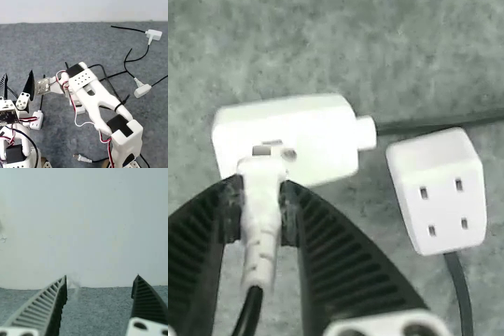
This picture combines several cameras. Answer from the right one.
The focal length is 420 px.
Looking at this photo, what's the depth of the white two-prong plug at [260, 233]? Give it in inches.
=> roughly 4.6 inches
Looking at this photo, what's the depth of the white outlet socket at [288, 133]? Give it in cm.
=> roughly 14.4 centimeters
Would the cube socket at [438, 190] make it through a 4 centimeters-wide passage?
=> yes
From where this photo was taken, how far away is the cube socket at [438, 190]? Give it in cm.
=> roughly 14.8 centimeters
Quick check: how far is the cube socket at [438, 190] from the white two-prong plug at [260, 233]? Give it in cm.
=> roughly 6.8 centimeters
